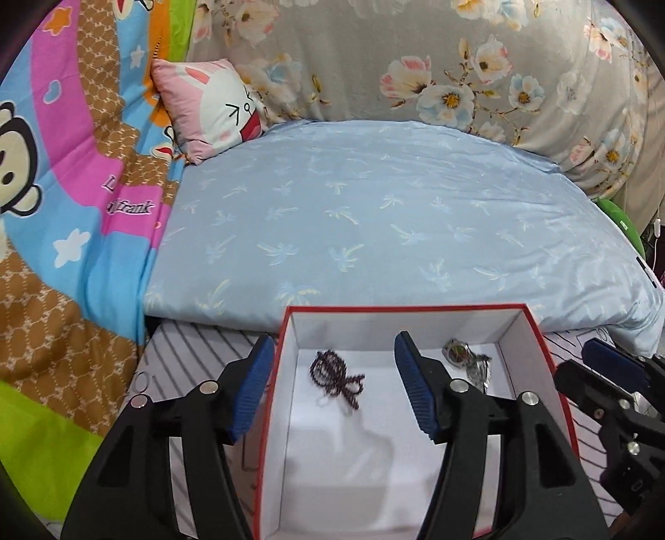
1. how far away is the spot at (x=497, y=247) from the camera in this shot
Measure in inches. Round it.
12 in.
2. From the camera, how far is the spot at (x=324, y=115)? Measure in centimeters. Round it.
79 cm.
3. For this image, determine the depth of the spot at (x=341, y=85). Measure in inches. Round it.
28 in.
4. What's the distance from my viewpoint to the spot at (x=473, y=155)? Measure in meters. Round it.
0.64 m.
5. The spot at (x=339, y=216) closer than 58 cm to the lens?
Yes.
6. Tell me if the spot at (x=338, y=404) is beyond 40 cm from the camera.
No.
